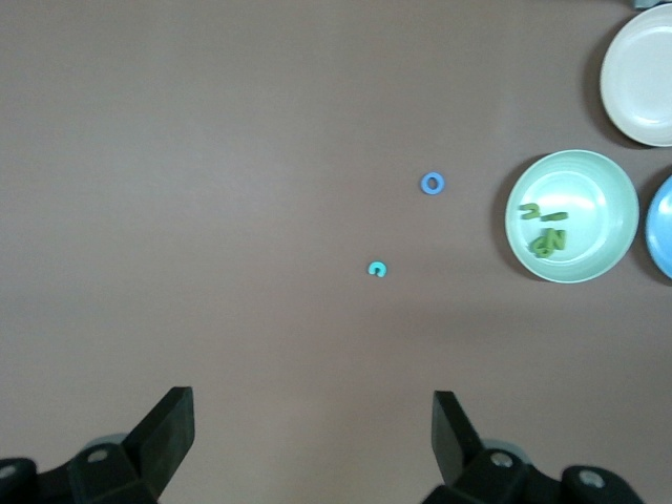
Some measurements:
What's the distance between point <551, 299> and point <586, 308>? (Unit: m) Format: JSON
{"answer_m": 0.058}
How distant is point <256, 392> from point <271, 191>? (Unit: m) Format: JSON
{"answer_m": 0.319}
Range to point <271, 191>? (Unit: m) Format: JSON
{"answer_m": 0.620}
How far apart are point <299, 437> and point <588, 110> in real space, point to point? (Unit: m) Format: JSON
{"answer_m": 0.680}
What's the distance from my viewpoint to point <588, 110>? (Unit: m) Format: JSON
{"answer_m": 0.610}
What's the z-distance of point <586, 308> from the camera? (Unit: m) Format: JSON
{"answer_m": 0.641}
